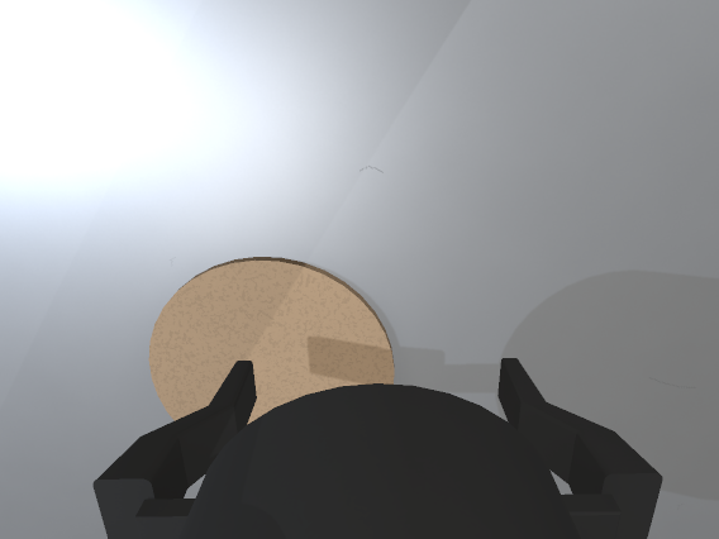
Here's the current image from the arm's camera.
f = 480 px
1. In the end effector frame, what up/down move lines me up with pixel [329, 108]?
a: up 9 cm b: down 9 cm
a
2. Are you pointing at the coaster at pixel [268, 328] closely enough that the miss is under 2 cm?
a: No b: Yes
a
3. Calculate the tool-frame translation, excluding approach, that aligns the gripper with pixel [34, 324].
a: right 14 cm, up 1 cm b: left 14 cm, up 1 cm
b
4. Calculate the tool-frame translation, excluding approach, that aligns the gripper with pixel [639, 176].
a: left 9 cm, up 7 cm b: left 9 cm, down 7 cm c: right 9 cm, up 7 cm d: right 9 cm, down 7 cm
c
5. Should the hand be moved left or right to match up with pixel [329, 108]?
a: left b: right
a
